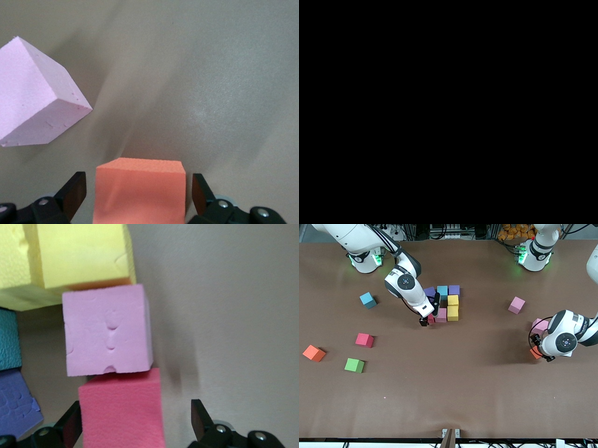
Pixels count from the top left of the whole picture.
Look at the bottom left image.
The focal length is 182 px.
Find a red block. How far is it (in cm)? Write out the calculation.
Pixel: (121, 413)
Opposite edges: (81, 414), (161, 407)
Span in pixels = sqrt((161 - 81)**2 + (414 - 407)**2) = 80 px
Actual span ~ 5.4 cm
Distance = focal length * actual span / span in pixels = 182 * 5.4 / 80 = 12.3 cm
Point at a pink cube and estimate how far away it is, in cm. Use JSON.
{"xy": [107, 331], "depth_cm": 12.6}
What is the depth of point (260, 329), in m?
0.181
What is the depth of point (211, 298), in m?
0.184
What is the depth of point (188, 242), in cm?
18.6
